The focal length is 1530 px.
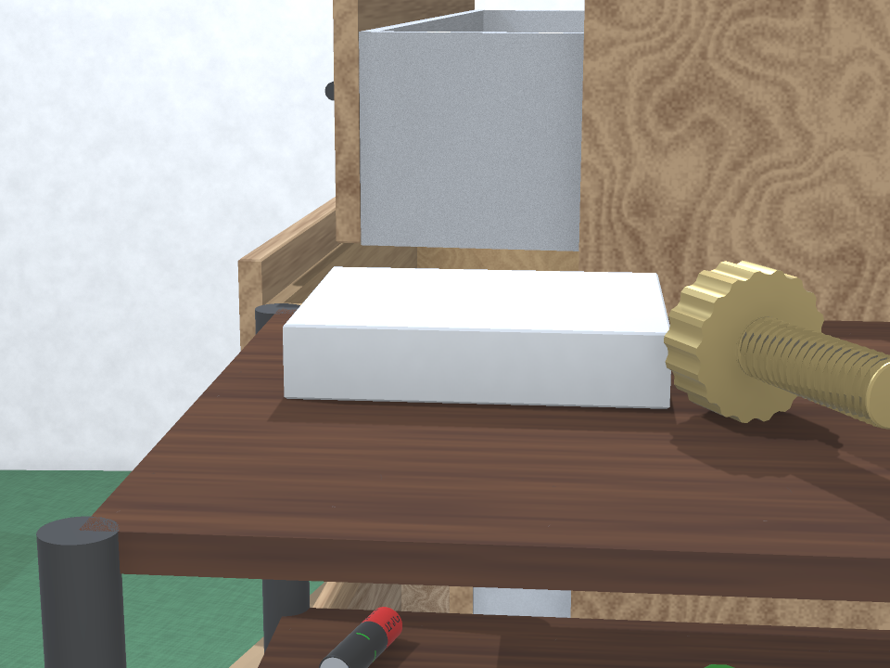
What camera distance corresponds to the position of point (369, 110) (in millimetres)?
737

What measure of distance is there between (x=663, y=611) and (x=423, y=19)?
1.227 ft

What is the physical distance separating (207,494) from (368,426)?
74 millimetres

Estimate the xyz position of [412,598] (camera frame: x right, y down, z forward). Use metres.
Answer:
(-0.027, 0.215, 1.247)

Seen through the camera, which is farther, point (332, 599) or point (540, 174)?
point (332, 599)

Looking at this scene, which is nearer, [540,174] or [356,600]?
[540,174]

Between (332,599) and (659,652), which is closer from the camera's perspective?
(659,652)

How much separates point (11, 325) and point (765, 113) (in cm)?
347.9

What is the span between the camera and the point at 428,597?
124.4cm

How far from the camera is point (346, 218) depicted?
749 millimetres

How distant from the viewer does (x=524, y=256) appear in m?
1.168

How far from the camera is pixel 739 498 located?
1.331ft

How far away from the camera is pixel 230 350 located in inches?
155.46

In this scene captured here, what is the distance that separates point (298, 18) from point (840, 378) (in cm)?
345.3

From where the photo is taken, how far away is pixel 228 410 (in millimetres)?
486

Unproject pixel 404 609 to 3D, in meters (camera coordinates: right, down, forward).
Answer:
(-0.033, 0.224, 1.250)

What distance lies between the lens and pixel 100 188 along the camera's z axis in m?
3.856
